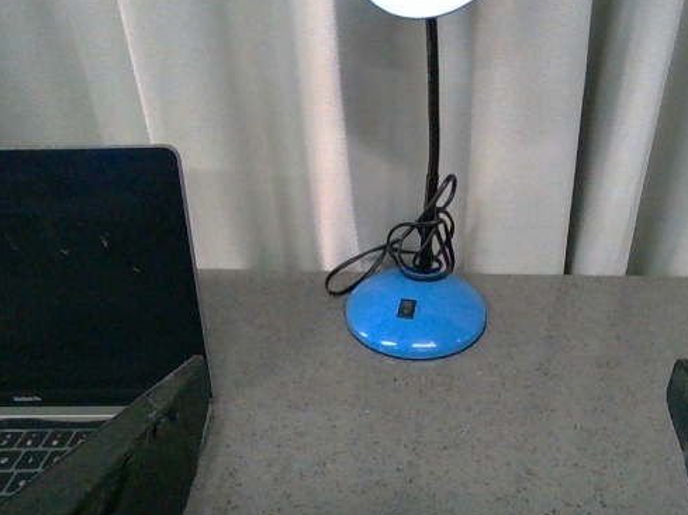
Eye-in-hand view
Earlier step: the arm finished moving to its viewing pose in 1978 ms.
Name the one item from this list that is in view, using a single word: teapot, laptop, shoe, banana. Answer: Laptop
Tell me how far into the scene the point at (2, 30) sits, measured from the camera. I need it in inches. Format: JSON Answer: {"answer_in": 21.8}
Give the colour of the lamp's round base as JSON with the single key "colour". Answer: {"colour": "blue"}
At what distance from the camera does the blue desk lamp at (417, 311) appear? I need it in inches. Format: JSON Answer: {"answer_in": 20.6}
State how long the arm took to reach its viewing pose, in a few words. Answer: 1978 ms
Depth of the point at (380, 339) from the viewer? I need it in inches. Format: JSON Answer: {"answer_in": 20.3}
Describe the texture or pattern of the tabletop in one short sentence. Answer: The tabletop has a fine, speckled, stone-like pattern.
